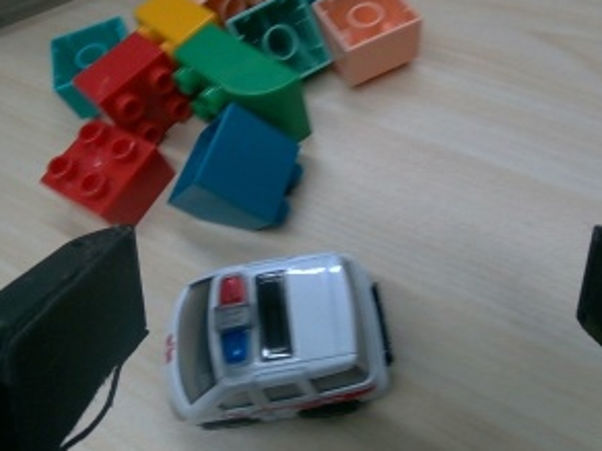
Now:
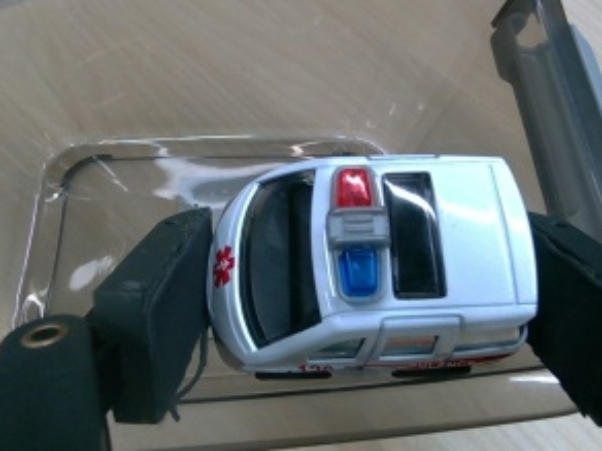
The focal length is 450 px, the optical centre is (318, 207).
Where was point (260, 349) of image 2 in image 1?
moved
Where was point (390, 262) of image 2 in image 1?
moved
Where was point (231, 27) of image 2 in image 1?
out of view
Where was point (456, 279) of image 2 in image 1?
moved
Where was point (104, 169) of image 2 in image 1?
out of view
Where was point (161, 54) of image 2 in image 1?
out of view
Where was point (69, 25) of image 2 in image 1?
out of view
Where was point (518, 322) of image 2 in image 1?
on the gripper
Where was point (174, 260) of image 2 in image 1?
on the gripper
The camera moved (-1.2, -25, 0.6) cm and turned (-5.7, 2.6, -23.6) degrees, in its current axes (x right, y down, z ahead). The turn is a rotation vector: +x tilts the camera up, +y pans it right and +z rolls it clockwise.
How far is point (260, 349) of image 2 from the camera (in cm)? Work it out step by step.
In image 1: it moved, so can't triangulate
Depth ≈ 7.6 cm
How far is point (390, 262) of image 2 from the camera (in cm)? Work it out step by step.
In image 1: it moved, so can't triangulate
Depth ≈ 7.3 cm
